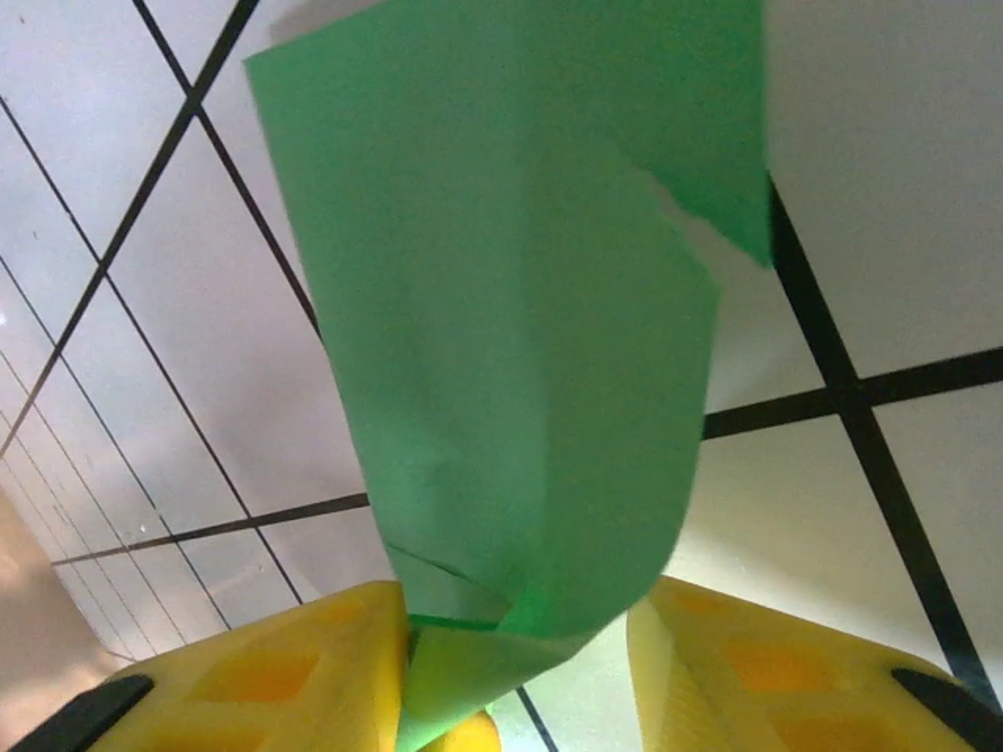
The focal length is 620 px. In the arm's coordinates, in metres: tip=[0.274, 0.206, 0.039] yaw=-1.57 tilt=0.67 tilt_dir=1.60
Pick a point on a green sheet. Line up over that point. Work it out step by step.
Green sheet: at (513, 301)
Spot straight below the gripper: (599, 523)
Gap right in the image ≈ -0.017 m
Gap up in the image ≈ 0.039 m
Image right, in the arm's axes = (cos(yaw), sin(yaw)) = (cos(-1.57), sin(-1.57)) = (0.001, -1.000)
Image up, in the arm's axes = (-sin(yaw), cos(yaw)) = (1.000, 0.001)
Move = gap right · image right + gap up · image up = -0.017 · (0.001, -1.000) + 0.039 · (1.000, 0.001) = (0.039, 0.017) m
Target = tip + move = (0.274, 0.206) + (0.039, 0.017) = (0.313, 0.223) m
Distance to move = √(0.039² + 0.017²) = 0.043 m
Lined up before the move (within 0.02 m)? 0.043 ≥ 0.02, so no
